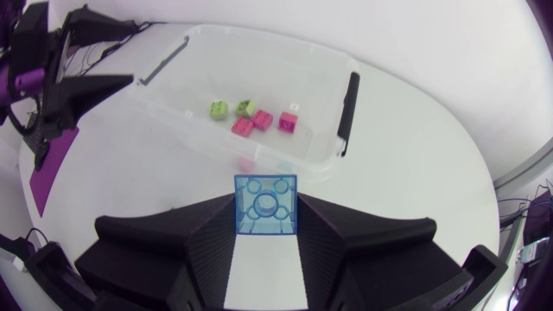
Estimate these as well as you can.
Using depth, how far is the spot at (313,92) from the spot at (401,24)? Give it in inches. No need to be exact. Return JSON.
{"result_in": 14}
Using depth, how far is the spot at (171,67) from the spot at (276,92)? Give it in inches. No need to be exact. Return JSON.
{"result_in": 7}
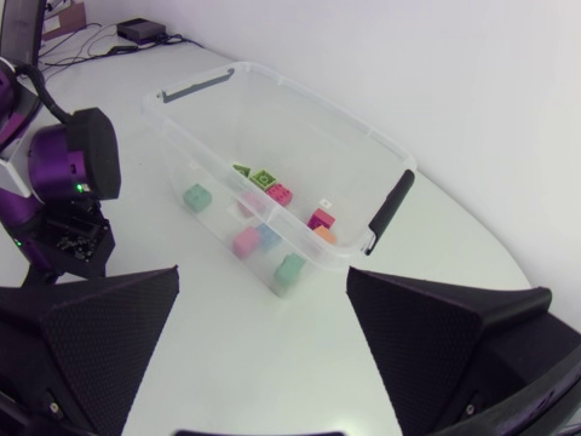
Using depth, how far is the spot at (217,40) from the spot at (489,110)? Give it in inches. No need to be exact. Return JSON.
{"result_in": 32}
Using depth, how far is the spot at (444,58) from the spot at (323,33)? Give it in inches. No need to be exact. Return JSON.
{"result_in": 11}
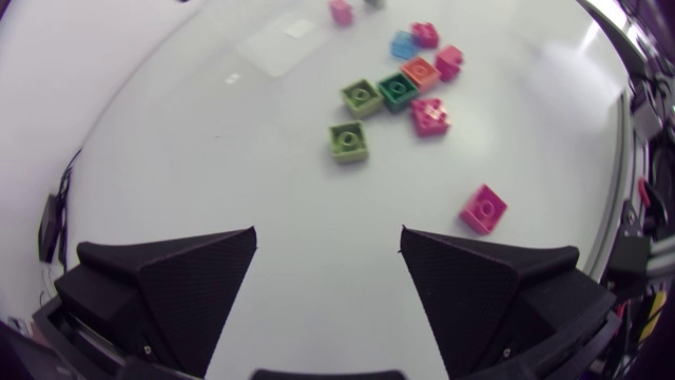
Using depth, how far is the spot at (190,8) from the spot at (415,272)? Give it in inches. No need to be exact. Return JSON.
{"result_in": 28}
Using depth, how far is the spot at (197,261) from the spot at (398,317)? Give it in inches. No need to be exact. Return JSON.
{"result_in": 7}
